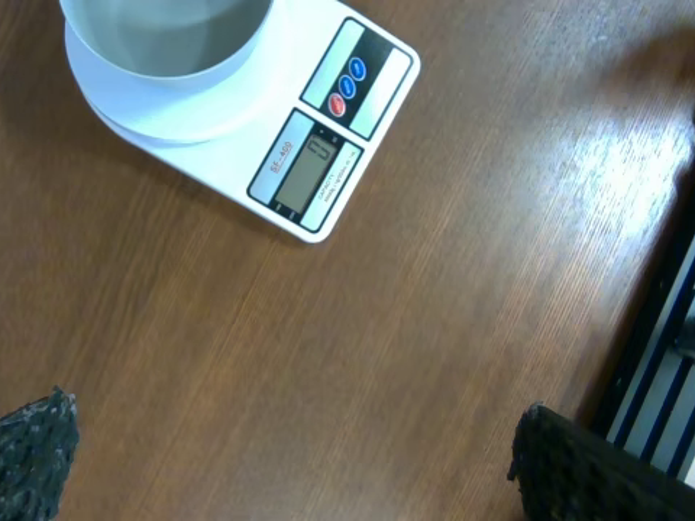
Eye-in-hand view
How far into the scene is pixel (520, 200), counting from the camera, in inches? ~13.8 inches.
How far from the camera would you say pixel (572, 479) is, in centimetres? ~8.4 centimetres.
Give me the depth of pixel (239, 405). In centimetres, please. ~32.0 centimetres.
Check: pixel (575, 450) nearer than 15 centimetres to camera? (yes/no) Yes.
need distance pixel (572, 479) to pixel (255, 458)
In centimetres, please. ~27.5 centimetres.
